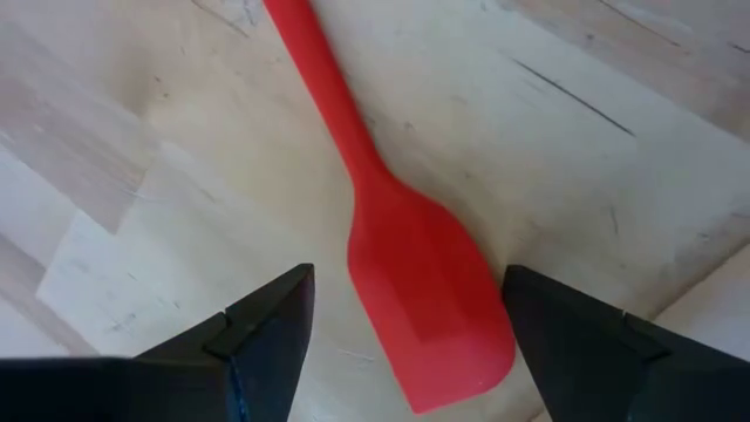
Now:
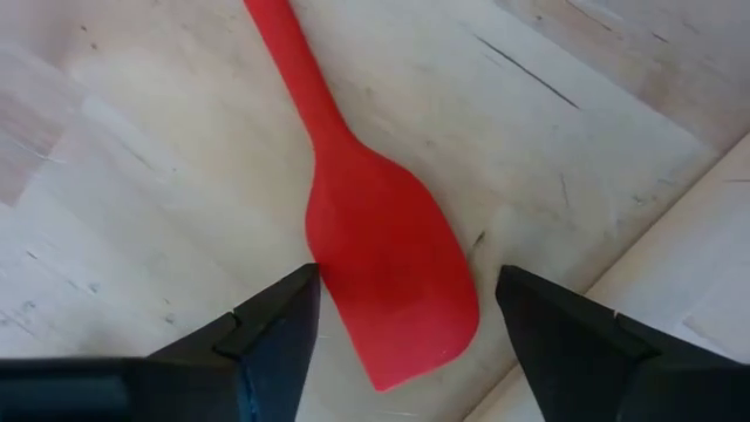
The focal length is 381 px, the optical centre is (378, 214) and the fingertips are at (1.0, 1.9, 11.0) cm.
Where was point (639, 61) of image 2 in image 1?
[711, 78]
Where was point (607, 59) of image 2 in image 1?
[673, 82]
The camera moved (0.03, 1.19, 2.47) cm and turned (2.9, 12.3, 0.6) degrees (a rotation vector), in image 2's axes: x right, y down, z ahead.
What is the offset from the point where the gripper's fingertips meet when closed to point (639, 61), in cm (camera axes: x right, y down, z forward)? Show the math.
Match in image 1: (711, 78)
Lens distortion: small
With the camera's turn undone = (711, 78) rotated by (-2.9, -12.3, -0.6) degrees = (583, 114)
Parallax in x = 583 - 639 = -56 px
Pixels from centre = 583 - 378 = 205 px
Depth = (focal length × move right - pixels from centre × move ahead) / parallax = (381 × 0.03 - 205 × 2.47) / (-56) = (11.43 - 506.35) / (-56) = -494.92 / (-56) = 8.8 cm
Right of the camera = (x - centre x) × depth / focal length = (639 - 378) × 8.8 / 381 = 6.0 cm
Down from the camera = (y - centre y) × depth / focal length = (61 - 214) × 8.8 / 381 = -3.5 cm
From the fingertips = (right, down, depth) - fingertips = (6.0, -3.5, 8.8) - (1.0, 1.9, 11.0) = (5.0, -5.4, -2.2) cm
Between the fingers? no
